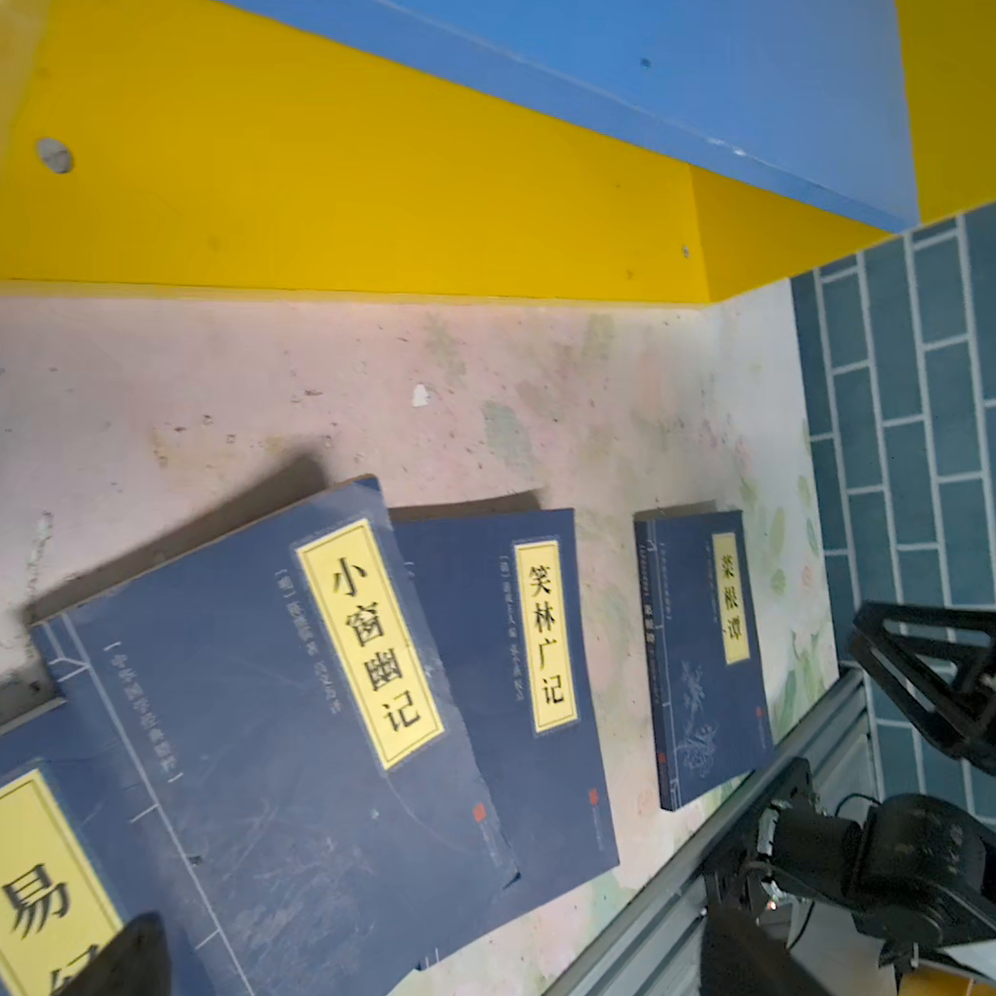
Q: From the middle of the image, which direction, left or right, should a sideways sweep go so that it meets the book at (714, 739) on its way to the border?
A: right
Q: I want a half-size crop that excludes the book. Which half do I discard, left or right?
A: right
